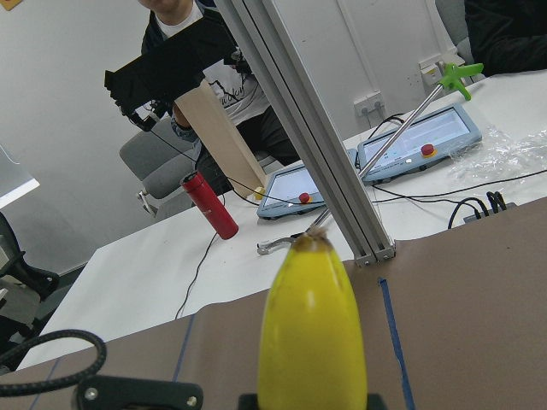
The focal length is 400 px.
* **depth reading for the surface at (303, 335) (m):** 0.13
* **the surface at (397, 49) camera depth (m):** 2.30
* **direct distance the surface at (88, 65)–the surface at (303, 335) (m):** 2.73
